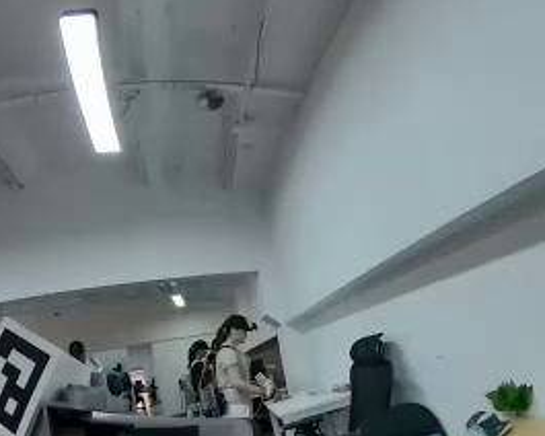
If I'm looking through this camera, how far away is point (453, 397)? The distance between the lens and point (453, 397) is 1.05 m.
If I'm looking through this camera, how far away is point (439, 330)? The distance between the lens and point (439, 330) is 1.19 m.
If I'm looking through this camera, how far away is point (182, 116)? The distance between the lens and point (182, 116) is 3.06 m.
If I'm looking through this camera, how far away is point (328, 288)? The distance between the lens and point (328, 288) is 2.10 m.
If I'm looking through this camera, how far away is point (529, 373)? The distance between the lens and point (529, 373) is 0.70 m.
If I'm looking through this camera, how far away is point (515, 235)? The distance between the lens and point (515, 235) is 0.84 m.
